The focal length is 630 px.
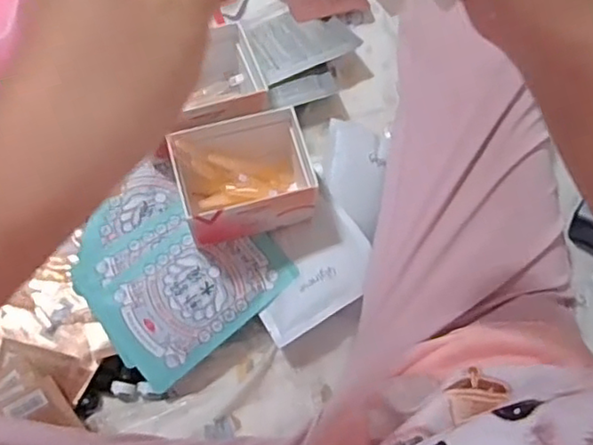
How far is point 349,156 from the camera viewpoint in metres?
0.628

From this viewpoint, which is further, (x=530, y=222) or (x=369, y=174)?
(x=369, y=174)

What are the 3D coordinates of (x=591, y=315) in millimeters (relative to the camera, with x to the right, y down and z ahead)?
(284, 89, 602)

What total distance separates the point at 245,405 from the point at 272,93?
313mm

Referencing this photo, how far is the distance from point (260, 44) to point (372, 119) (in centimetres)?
14.9

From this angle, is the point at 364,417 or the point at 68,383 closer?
the point at 364,417

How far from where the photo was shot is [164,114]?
0.174 metres

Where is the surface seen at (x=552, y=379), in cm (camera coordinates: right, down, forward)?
(15.1, 9.3, 37.0)

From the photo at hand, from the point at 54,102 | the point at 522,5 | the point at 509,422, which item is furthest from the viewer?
the point at 509,422

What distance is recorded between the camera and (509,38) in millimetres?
274

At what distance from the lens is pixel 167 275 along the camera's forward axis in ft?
1.919

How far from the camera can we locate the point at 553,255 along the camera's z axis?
53.7 cm

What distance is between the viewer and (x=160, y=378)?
0.565 meters

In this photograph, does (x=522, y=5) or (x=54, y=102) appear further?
(x=522, y=5)

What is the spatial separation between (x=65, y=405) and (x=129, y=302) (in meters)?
0.104

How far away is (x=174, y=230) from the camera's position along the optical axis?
1.959 feet

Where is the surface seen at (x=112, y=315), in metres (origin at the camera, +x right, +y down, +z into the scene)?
(-0.169, 0.085, 0.576)

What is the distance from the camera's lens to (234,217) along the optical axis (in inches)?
21.10

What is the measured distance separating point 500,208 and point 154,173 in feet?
1.061

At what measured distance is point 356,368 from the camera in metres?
0.475

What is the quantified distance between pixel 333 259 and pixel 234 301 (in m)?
0.101

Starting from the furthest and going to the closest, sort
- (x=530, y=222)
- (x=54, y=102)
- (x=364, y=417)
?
(x=530, y=222) → (x=364, y=417) → (x=54, y=102)

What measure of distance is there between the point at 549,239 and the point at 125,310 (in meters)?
0.377
